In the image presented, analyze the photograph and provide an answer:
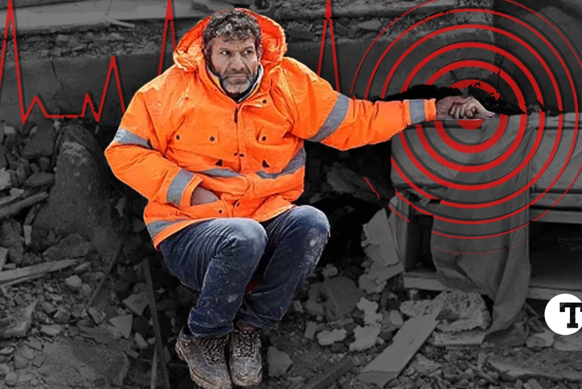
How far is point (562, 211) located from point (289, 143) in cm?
125

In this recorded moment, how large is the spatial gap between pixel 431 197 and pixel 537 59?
1047 mm

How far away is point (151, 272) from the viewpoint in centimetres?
682

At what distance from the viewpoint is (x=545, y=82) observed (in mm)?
6996

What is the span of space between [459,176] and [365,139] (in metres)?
0.47

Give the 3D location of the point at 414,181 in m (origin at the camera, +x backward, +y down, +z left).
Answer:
(-6.42, -0.06, -0.56)

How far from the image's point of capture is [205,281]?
5937 millimetres

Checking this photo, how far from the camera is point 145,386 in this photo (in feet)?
21.6

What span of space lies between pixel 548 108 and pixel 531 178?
87 cm

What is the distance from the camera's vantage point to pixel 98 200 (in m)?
6.79

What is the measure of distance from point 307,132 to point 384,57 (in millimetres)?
846

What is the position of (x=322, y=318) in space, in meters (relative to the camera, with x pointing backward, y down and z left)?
(-6.67, 0.58, -0.15)

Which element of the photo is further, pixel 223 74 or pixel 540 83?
pixel 540 83

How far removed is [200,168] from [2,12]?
174cm

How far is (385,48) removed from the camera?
22.4 feet

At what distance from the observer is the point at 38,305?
21.4ft

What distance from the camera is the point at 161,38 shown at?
6940 millimetres

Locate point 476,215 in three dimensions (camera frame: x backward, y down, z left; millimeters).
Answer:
(-6326, 94, -824)

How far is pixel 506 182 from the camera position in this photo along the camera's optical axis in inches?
248
